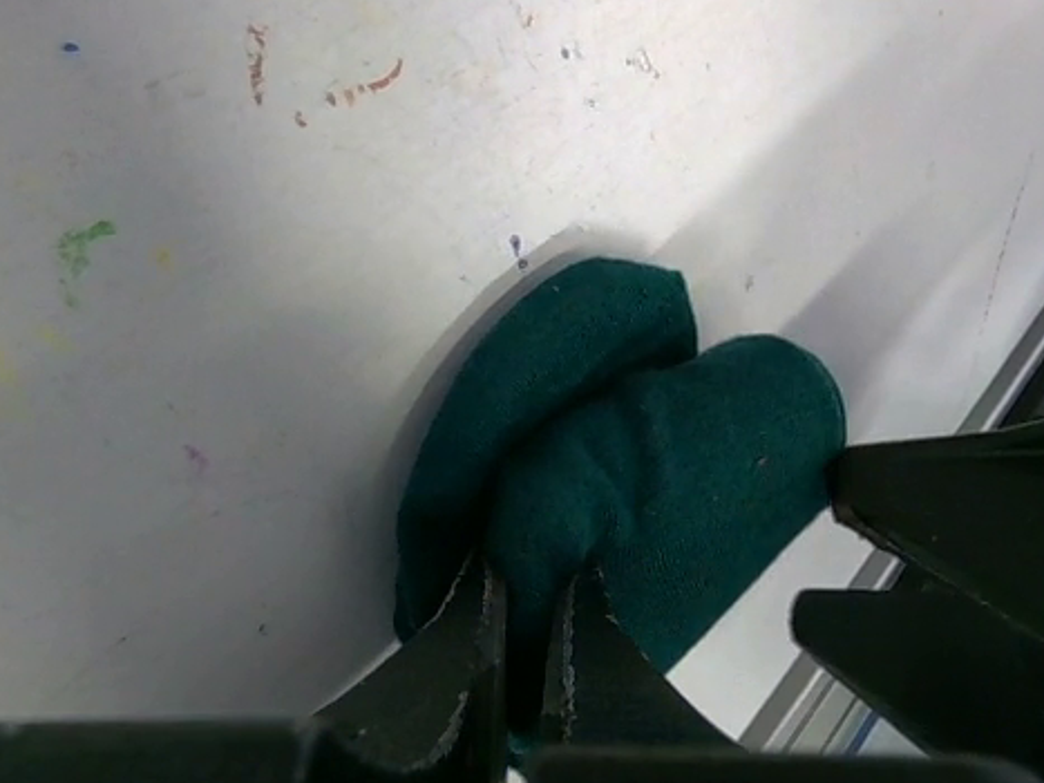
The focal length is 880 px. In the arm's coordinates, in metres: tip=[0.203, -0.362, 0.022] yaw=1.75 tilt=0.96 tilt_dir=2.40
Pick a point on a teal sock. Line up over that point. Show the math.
Teal sock: at (649, 457)
Going straight down, the gripper lands at: (478, 539)
Offset right in the image ≈ 0.013 m
Offset up in the image ≈ 0.020 m
Image right, in the arm's axes = (cos(yaw), sin(yaw)) = (cos(1.75), sin(1.75)) = (-0.178, 0.984)
Image up, in the arm's axes = (-sin(yaw), cos(yaw)) = (-0.984, -0.178)
Move = offset right · image right + offset up · image up = 0.013 · (-0.178, 0.984) + 0.020 · (-0.984, -0.178) = (-0.022, 0.009) m
New position = tip + move = (0.203, -0.362) + (-0.022, 0.009) = (0.181, -0.353) m
Length of the move = √((-0.022)² + 0.009²) = 0.024 m
Lined up already (within 0.02 m)? 0.024 ≥ 0.02, so no
